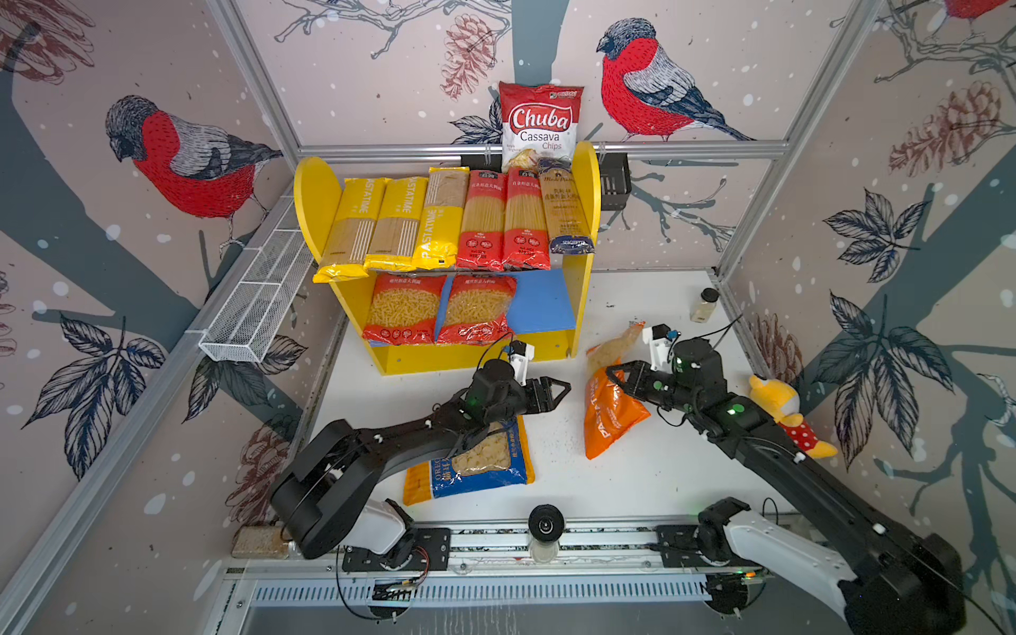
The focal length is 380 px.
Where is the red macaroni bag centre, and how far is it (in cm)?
(404, 309), 91.1 cm
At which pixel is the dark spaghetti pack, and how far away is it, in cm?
(570, 233), 69.8 cm
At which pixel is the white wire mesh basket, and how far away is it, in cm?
(273, 279), 79.5 cm
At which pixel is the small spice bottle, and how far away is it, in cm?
(701, 312), 105.8 cm
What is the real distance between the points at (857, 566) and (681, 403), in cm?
27.5
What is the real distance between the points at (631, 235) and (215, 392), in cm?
109.2
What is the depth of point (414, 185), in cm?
80.8
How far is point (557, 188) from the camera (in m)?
0.78
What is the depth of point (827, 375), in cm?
84.7
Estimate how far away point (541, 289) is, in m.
1.01
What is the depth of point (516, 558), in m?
0.74
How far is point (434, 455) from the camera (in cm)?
58.2
